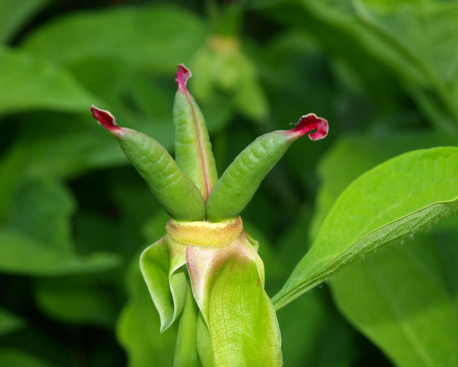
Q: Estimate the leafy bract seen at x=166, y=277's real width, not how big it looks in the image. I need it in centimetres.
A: 0.9 centimetres
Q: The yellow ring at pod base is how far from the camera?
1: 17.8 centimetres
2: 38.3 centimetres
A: 1: 17.8 centimetres
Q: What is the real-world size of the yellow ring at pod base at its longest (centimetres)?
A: 1.7 centimetres
